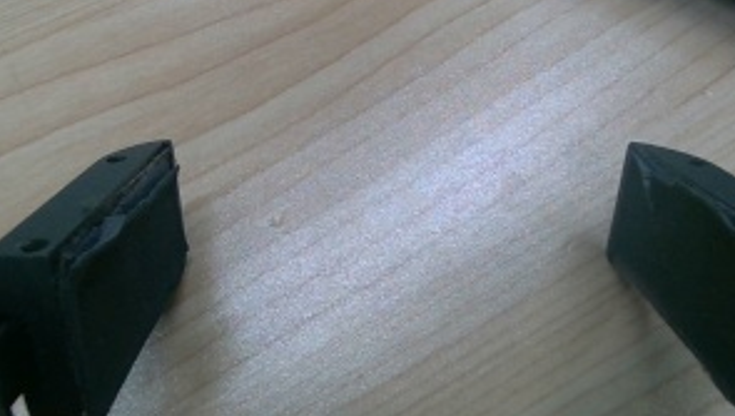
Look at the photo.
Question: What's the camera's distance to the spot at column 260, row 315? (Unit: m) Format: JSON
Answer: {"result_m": 0.101}

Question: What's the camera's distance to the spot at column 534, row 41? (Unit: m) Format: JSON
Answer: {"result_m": 0.125}

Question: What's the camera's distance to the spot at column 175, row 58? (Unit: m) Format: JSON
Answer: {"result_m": 0.121}

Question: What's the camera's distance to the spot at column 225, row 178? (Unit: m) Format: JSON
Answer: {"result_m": 0.111}

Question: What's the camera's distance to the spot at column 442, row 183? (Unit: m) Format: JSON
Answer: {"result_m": 0.111}

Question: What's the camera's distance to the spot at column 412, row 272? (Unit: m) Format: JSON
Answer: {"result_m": 0.104}

